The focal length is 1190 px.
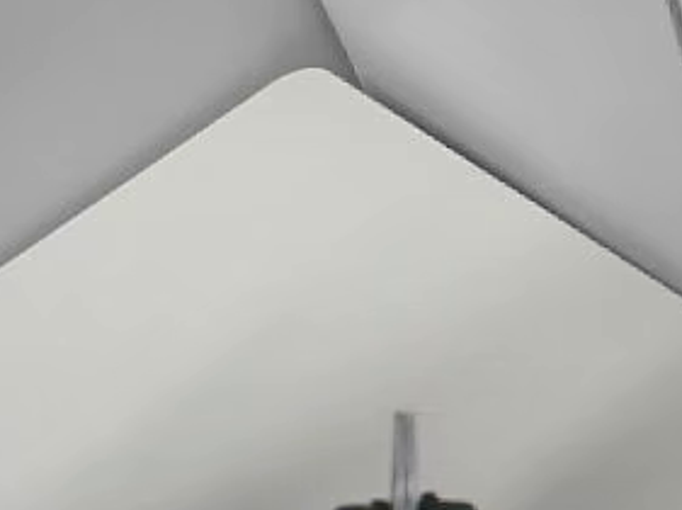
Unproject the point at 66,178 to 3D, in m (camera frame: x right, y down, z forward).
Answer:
(-0.166, -0.046, 0.743)

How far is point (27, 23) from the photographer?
27.36 inches

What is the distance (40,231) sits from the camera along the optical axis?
2.460 ft

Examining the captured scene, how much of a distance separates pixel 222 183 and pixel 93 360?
0.14m

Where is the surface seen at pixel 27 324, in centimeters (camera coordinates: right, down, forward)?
(-17.6, 4.0, 68.5)

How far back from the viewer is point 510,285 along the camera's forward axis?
517mm

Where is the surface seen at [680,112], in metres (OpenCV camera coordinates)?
(0.112, -0.047, 0.392)

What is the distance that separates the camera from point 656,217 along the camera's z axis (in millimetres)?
463

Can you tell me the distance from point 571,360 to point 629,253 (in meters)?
0.07

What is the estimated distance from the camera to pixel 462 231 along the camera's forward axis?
1.852ft

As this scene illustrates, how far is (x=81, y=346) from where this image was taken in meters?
0.64

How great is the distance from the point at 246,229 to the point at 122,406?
0.415ft

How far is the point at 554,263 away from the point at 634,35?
0.15 m

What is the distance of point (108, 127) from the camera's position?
2.435 ft

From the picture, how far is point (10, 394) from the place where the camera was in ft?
2.09

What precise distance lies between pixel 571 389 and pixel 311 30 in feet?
1.29

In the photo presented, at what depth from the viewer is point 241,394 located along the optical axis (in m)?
0.55
